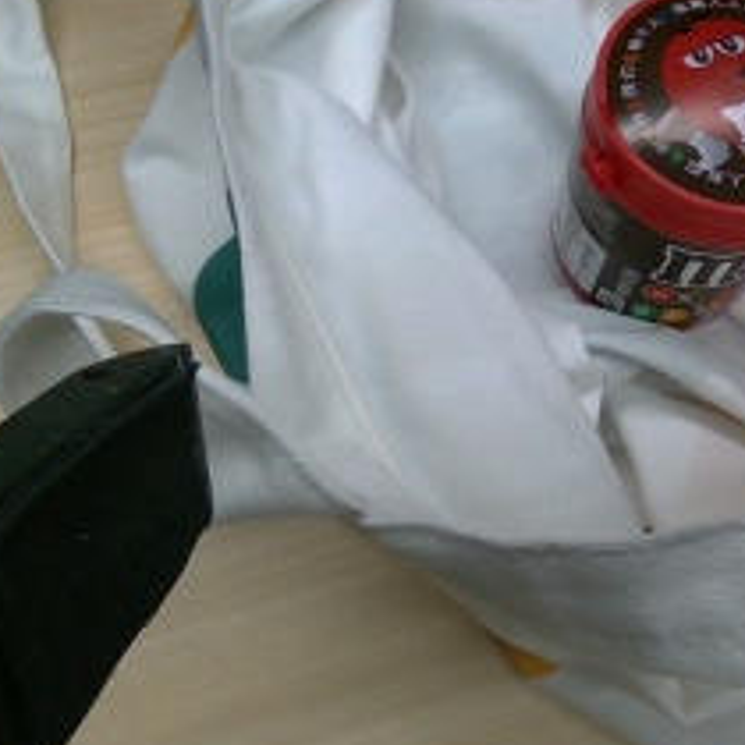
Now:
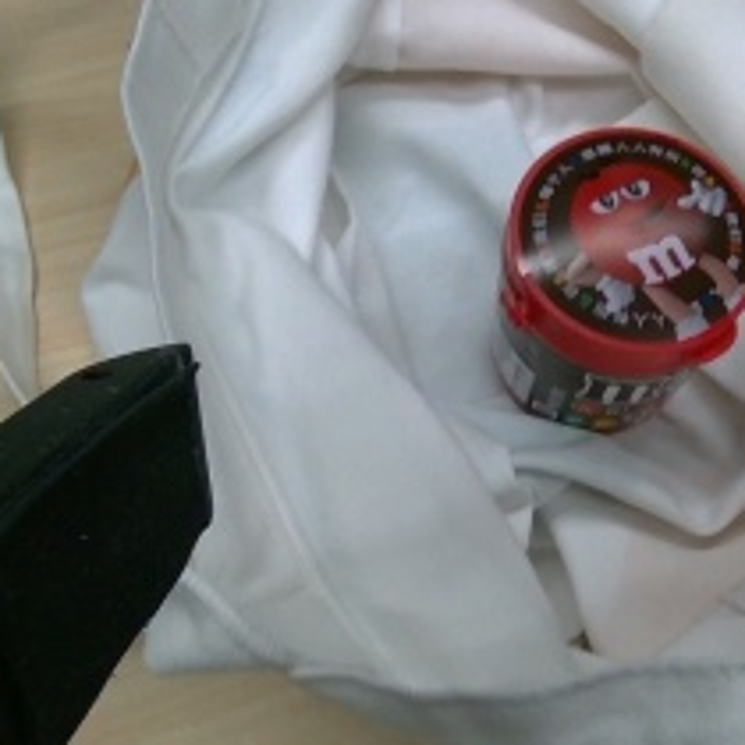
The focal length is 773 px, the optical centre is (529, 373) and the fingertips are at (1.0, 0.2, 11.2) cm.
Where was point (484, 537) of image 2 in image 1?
[556, 412]
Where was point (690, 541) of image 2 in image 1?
out of view
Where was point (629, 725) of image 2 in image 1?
[732, 585]
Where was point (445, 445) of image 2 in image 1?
[516, 315]
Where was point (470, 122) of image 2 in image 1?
[532, 8]
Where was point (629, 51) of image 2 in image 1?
out of view
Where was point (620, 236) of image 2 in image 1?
[714, 92]
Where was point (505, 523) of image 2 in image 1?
[577, 402]
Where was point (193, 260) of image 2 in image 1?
[248, 117]
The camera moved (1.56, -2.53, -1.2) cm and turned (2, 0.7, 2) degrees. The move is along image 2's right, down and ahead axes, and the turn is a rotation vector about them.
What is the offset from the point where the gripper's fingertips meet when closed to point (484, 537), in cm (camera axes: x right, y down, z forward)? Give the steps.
In image 1: (556, 412)
Lens distortion: small
With the camera's turn undone = (556, 412) rotated by (-2, -0.7, -2) degrees = (548, 438)
Shift in y = 438 - 537 = -99 px
Pixels from centre = 438 - 373 = 65 px
Depth = (focal length * move down - pixels from centre * move ahead) / shift = (773 * (-2.53) - 65 * (-1.2)) / (-99) = (-1955.69 - (-78)) / (-99) = -1877.69 / (-99) = 19.0 cm
Right of the camera = (x - centre x) * depth / focal length = (484 - 529) * 19.0 / 773 = -1.1 cm
Down from the camera = (y - centre y) * depth / focal length = (537 - 373) * 19.0 / 773 = 4.0 cm
Offset = (right, down, depth) - fingertips = (-1.1, 4.0, 19.0) - (1.0, 0.2, 11.2) = (-2.1, 3.8, 7.8) cm
If I closed now, would that point be between the fingertips? no
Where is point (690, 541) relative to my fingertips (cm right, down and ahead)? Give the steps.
In image 1: out of view, so can't triangulate
Estimated depth ≈ 23.2 cm
Right of the camera = (x - centre x) * depth / focal length = (690 - 529) * 23.2 / 773 = 4.8 cm
Down from the camera = (y - centre y) * depth / focal length = (541 - 373) * 23.2 / 773 = 5.0 cm
Offset = (right, down, depth) - fingertips = (4.8, 5.0, 23.2) - (1.0, 0.2, 11.2) = (3.8, 4.8, 12.0) cm
If I closed now, would that point be between the fingertips? no
